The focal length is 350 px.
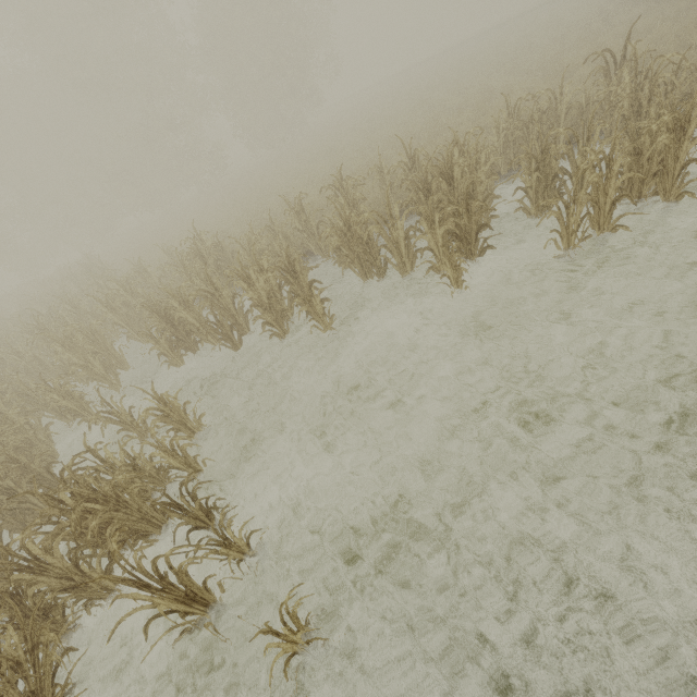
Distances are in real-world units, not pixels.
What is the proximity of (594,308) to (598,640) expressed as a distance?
413 centimetres

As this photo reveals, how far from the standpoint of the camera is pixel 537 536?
3457 millimetres

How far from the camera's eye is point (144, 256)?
2081cm

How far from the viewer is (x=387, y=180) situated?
919 cm

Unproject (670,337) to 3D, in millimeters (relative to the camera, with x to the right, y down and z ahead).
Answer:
(4094, -145, 4434)

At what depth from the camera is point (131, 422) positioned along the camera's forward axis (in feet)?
21.0

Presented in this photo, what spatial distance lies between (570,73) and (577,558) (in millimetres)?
15515

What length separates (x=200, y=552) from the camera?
15.8 ft

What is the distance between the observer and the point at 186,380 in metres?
8.14

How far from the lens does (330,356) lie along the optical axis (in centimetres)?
674

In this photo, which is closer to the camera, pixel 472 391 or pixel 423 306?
pixel 472 391

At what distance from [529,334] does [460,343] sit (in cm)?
102

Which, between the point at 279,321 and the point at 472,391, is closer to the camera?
the point at 472,391

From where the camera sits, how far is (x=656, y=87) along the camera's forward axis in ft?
17.9

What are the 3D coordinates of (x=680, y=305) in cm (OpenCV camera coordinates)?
(446, -58, 468)

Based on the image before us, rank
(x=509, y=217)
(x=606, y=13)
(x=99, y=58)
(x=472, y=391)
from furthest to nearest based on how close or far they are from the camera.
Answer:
(x=99, y=58) → (x=606, y=13) → (x=509, y=217) → (x=472, y=391)

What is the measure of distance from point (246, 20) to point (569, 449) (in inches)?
1366

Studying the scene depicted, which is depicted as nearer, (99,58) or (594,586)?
(594,586)

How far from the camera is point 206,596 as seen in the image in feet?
11.9

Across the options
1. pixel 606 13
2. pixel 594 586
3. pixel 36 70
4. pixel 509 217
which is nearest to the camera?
pixel 594 586

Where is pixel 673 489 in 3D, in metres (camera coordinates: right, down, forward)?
(3.07, 1.33, 3.29)
